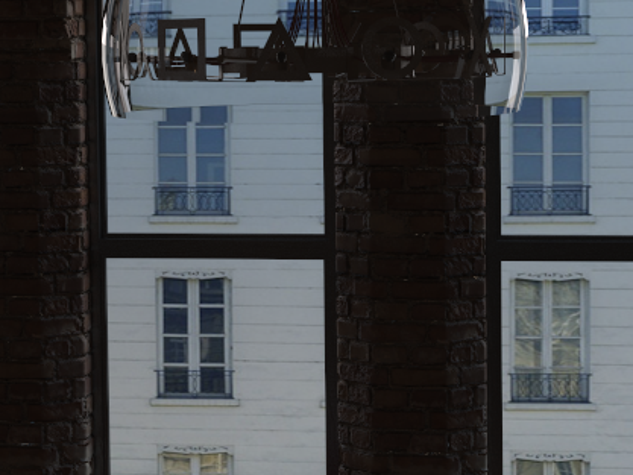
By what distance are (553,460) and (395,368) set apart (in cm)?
69

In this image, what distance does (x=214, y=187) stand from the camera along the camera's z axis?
501 centimetres

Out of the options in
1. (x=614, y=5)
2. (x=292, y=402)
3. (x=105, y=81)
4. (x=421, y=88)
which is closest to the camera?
(x=421, y=88)

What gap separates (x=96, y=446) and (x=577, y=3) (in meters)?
2.42

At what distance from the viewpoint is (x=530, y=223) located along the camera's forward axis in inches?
190

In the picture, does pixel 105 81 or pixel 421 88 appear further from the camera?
pixel 105 81

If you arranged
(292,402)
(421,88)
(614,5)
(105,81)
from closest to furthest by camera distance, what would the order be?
(421,88), (105,81), (614,5), (292,402)

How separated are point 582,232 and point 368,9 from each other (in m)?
2.81

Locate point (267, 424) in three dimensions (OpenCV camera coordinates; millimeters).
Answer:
(-175, 681, 5076)

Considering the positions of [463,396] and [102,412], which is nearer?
[463,396]

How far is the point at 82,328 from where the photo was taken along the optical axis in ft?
16.5

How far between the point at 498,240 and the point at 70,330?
1.59m

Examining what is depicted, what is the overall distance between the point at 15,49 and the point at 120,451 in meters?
1.55

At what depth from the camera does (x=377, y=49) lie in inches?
85.4

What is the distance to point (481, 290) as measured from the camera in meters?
4.78

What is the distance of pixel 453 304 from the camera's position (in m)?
4.74

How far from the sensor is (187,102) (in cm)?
224

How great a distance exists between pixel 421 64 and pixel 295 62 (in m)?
0.21

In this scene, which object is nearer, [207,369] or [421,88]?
[421,88]

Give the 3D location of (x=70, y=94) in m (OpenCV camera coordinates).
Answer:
(-0.89, -0.52, 4.91)

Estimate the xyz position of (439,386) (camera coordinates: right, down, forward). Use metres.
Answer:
(0.43, 0.52, 4.77)

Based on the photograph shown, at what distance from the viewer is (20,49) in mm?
4859

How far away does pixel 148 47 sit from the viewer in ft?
7.45
